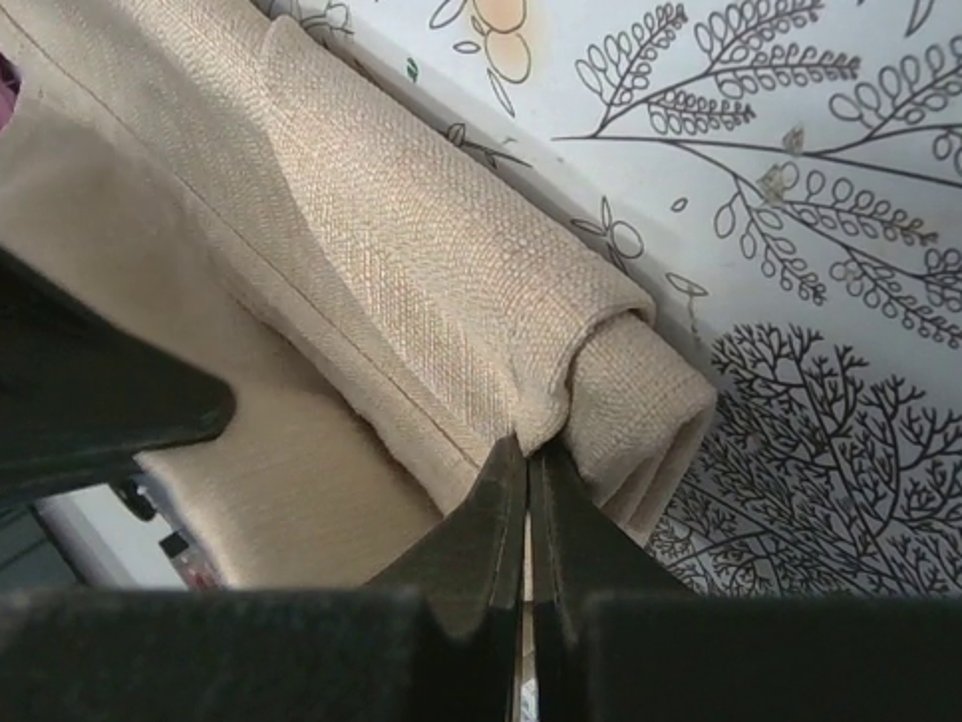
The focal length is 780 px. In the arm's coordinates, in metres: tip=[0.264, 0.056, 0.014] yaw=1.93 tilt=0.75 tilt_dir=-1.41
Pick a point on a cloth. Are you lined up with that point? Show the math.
Cloth: pixel (466, 325)
Spot straight below the gripper: (556, 435)
Offset right in the image ≈ -0.003 m
Offset up in the image ≈ 0.037 m
Image right, in the arm's axes = (cos(yaw), sin(yaw)) = (cos(1.93), sin(1.93)) = (-0.352, 0.936)
Image up, in the arm's axes = (-sin(yaw), cos(yaw)) = (-0.936, -0.352)
Move = offset right * image right + offset up * image up = -0.003 * (-0.352, 0.936) + 0.037 * (-0.936, -0.352) = (-0.034, -0.016) m
Target = tip + move = (0.264, 0.056) + (-0.034, -0.016) = (0.230, 0.040) m
Length of the move = sqrt((-0.034)^2 + (-0.016)^2) = 0.038 m
Lined up (within 0.02 m)? 0.038 >= 0.02, so no
